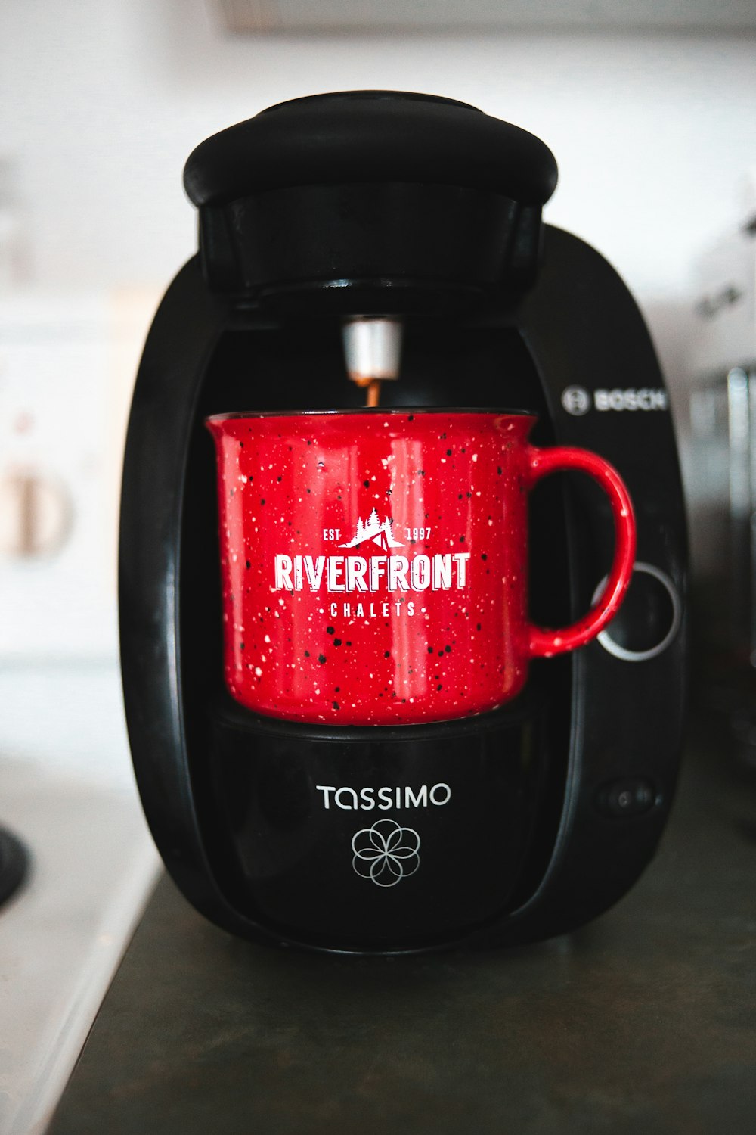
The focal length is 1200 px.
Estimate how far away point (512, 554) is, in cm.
40.6
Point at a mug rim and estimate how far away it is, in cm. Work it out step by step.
Location: (376, 411)
Endpoints: (206, 418), (534, 411)
Apparent size = √((534 - 206)² + (418 - 411)²) = 328 px
Real size ≈ 10.3 cm
Depth = focal length · real size / apparent size = 1200 · 10.3 / 328 = 37.7 cm
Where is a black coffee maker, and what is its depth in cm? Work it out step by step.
Location: (467, 336)
Endpoints: (372, 91), (426, 949)
Apparent size = √((426 - 372)² + (949 - 91)²) = 860 px
Real size ≈ 30.3 cm
Depth = focal length · real size / apparent size = 1200 · 30.3 / 860 = 42.3 cm
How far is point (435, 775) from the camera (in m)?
0.40
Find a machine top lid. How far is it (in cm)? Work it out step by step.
Location: (371, 149)
Endpoints: (190, 156), (547, 149)
Apparent size = √((547 - 190)² + (156 - 149)²) = 357 px
Real size ≈ 10.7 cm
Depth = focal length · real size / apparent size = 1200 · 10.7 / 357 = 36.0 cm
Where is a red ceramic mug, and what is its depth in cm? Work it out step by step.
Location: (388, 562)
Endpoints: (221, 569), (633, 545)
Apparent size = √((633 - 221)² + (569 - 545)²) = 413 px
Real size ≈ 13.3 cm
Depth = focal length · real size / apparent size = 1200 · 13.3 / 413 = 38.6 cm
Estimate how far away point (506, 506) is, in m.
0.40
